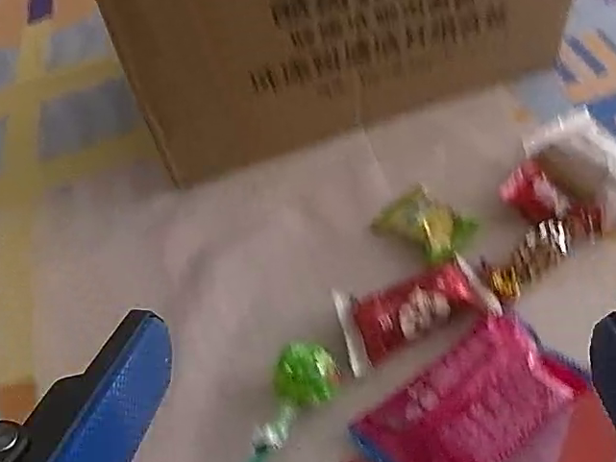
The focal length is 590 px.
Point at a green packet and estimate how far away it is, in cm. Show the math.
Pixel: (423, 221)
Edges: (388, 205), (465, 249)
Apparent size = √((465 - 388)² + (249 - 205)²) = 89 px
Physical size ≈ 4.1 cm
Distance from the camera = focal length × physical size / apparent size = 590 × 4.1 / 89 = 27.2 cm
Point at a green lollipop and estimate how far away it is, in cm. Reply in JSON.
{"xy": [304, 374], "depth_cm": 20.5}
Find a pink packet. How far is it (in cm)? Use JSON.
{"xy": [470, 413], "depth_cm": 19.8}
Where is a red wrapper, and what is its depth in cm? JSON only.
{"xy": [410, 311], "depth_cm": 22.3}
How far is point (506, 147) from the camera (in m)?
0.304
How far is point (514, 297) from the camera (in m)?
0.242
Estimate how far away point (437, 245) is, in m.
0.253
